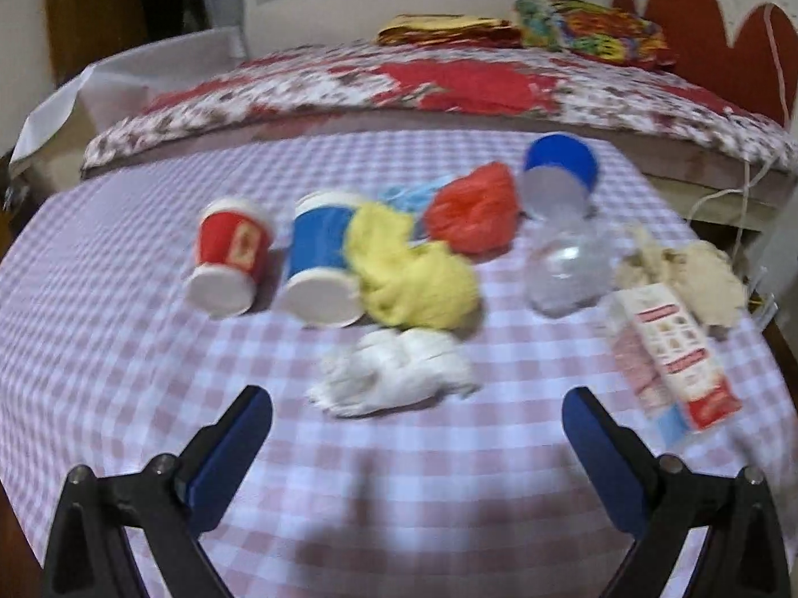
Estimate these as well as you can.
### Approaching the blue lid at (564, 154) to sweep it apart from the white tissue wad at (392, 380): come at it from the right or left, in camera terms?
left

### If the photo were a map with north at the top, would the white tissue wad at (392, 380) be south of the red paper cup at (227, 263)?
yes

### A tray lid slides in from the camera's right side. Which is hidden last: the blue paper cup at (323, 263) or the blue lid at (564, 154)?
the blue paper cup

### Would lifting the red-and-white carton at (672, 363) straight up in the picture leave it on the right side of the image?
yes

